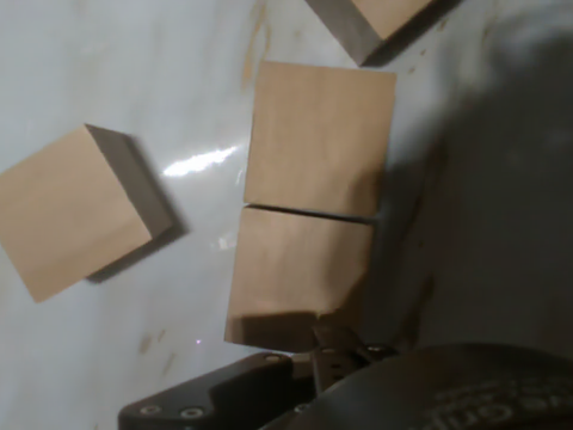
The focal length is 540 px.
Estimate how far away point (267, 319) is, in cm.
23.6
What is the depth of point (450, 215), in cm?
28.5
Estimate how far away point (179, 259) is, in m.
0.296
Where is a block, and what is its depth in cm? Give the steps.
Location: (322, 115)
Opposite edges: (312, 211), (328, 68)
Apparent size = sqrt((328 - 312)^2 + (211 - 68)^2) = 144 px
Real size: about 6.0 cm
Depth = focal length * real size / apparent size = 540 * 6.0 / 144 = 22.5 cm
